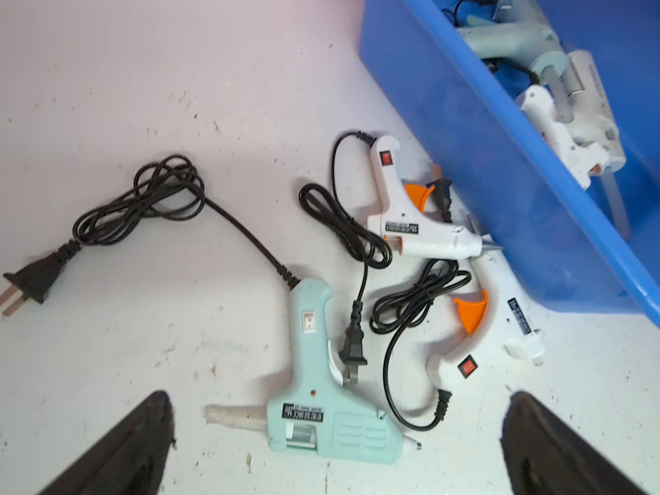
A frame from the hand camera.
shift to point the fingers at the teal gun near 316,418: left: 1.5 centimetres / down: 14.1 centimetres
approach-axis distance from fingertips to the white glue gun near 428,238: 20.2 centimetres
the white glue gun near 428,238 L/R of the jaws: right
the teal gun near 316,418 range from camera: 24.3 centimetres
